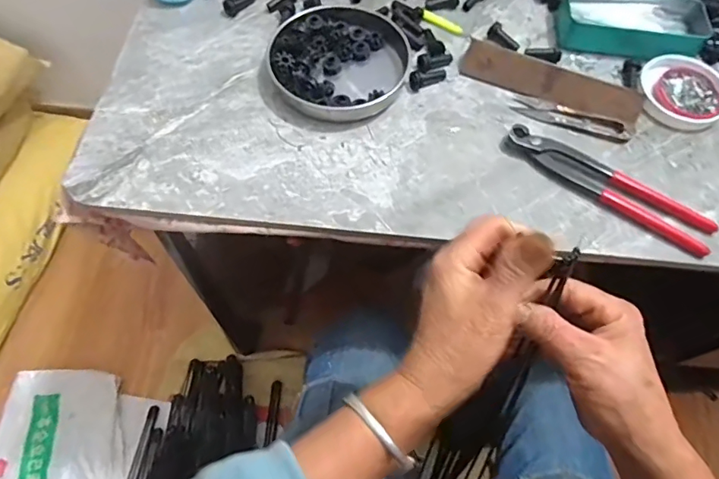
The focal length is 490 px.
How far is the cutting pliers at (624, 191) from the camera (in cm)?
44.9
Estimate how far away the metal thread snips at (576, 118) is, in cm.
49.2
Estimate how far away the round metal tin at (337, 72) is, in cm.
49.8
